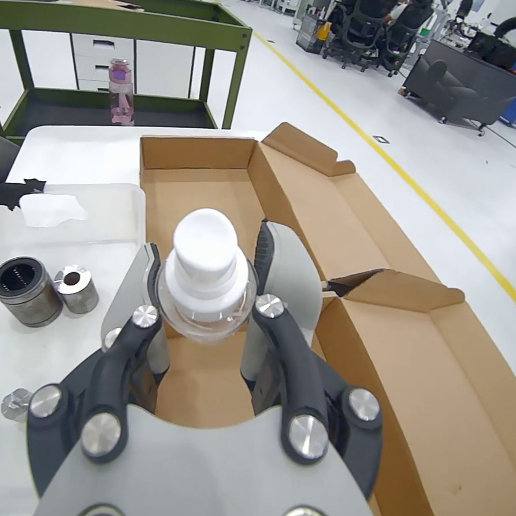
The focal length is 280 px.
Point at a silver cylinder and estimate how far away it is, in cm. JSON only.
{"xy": [22, 276], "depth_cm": 30.6}
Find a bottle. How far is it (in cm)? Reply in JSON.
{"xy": [207, 282], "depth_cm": 8.6}
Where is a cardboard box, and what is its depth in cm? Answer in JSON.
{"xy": [474, 479], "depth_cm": 23.8}
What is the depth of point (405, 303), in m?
0.369
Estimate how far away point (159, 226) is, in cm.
43.7
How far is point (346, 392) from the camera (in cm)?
7.2
